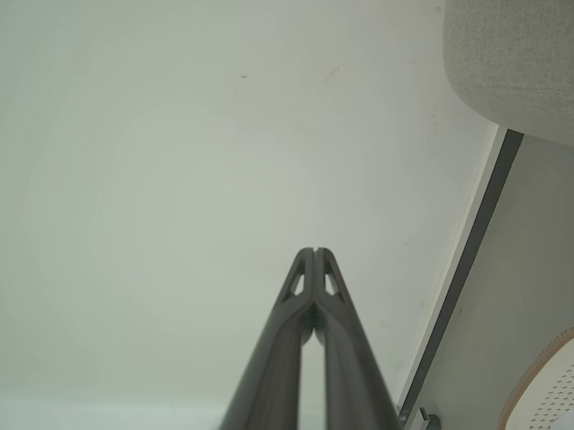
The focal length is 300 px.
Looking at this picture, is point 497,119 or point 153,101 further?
point 153,101

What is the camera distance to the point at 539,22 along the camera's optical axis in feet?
0.599

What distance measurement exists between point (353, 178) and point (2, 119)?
2.326 ft

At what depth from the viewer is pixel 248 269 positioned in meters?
0.752

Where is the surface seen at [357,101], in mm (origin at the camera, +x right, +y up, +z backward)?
(140, 226, -584)

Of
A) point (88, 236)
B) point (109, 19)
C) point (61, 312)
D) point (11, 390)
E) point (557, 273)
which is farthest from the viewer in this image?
point (11, 390)

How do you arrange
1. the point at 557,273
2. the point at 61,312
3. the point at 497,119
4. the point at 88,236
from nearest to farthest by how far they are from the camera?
the point at 497,119
the point at 557,273
the point at 88,236
the point at 61,312

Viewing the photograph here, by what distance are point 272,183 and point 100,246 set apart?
440 millimetres

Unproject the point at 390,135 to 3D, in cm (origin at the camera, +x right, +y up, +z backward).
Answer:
(21.6, 16.8, -60.8)

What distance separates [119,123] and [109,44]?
13.5cm

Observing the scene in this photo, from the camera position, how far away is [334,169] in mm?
642

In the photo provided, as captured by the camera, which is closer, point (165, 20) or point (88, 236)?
point (165, 20)

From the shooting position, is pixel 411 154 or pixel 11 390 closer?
pixel 411 154

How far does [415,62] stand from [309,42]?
20.5 cm

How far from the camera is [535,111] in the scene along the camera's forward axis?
222 mm

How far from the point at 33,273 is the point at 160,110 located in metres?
0.543

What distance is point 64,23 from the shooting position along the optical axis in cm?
54.5

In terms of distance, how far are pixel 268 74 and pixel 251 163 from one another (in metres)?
0.173

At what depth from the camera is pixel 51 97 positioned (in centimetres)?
59.6

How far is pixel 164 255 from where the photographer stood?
2.422 feet

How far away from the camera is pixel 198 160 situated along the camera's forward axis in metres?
0.642

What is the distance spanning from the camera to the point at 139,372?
91.3 cm

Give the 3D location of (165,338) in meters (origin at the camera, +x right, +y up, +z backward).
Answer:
(-0.351, -0.356, -0.853)
